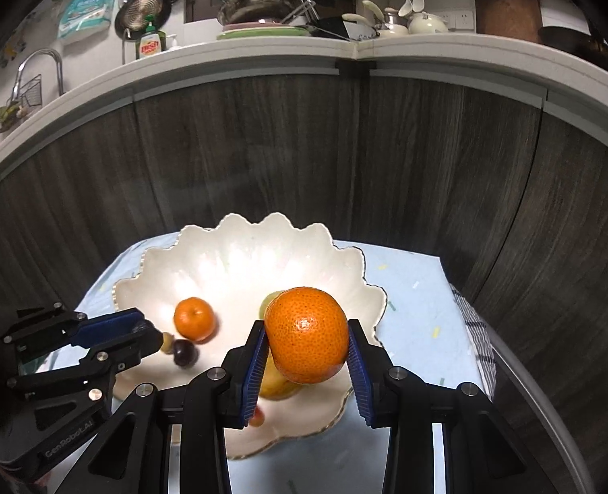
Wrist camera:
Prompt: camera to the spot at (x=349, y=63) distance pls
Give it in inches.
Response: Roughly 15.9 inches.

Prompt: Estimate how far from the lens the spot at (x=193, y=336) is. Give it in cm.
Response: 22.3 centimeters from the camera.

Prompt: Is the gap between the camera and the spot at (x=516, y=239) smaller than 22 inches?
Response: yes

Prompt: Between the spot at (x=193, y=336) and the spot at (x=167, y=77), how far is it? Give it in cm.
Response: They're about 41.3 centimeters apart.

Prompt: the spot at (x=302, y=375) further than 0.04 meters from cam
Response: yes

